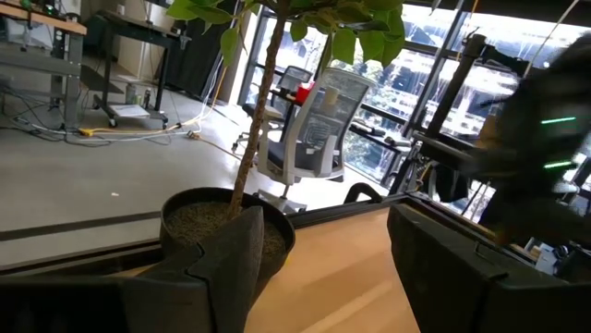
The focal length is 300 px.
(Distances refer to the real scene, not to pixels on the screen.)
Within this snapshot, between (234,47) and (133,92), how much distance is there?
10.776 feet

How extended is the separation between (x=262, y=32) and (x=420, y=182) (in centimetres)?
298.2

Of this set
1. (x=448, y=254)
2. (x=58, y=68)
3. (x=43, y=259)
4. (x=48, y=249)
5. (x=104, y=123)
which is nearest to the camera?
(x=448, y=254)

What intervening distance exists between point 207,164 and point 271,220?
242.5 cm

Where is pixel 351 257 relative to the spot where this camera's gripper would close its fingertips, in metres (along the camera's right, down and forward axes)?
(0.072, 0.116, 0.351)

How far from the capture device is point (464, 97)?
3118mm

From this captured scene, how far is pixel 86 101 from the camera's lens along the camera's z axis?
9.240 ft

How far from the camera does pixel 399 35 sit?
0.737ft

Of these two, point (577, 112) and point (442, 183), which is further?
point (442, 183)

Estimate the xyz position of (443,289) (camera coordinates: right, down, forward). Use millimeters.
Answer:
(35, 29, 71)

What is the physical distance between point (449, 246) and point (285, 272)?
0.331 meters

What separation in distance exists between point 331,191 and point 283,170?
3.768 ft

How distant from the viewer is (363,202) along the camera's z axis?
665 millimetres

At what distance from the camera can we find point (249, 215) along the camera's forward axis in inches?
3.79

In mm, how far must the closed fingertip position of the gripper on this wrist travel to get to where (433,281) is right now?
43

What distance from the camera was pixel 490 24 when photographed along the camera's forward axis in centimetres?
290.8

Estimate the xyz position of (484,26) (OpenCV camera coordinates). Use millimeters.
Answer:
(1855, -1428, 2951)

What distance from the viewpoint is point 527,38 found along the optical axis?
2.710 metres

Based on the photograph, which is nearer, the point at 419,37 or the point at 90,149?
the point at 90,149

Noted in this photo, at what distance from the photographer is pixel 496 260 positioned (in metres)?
0.065

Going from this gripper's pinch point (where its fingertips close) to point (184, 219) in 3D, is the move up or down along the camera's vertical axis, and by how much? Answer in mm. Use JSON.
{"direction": "down", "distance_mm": 26}

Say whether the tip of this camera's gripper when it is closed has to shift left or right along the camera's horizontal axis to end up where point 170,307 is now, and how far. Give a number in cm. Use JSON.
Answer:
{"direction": "left", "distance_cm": 3.0}

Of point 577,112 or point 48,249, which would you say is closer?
point 577,112

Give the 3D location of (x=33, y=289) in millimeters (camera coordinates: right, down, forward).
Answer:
(-32, 14, 35)

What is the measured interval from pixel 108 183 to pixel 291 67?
1.890 m

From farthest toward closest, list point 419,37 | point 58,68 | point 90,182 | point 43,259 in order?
1. point 419,37
2. point 58,68
3. point 90,182
4. point 43,259

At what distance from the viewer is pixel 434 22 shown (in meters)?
3.226
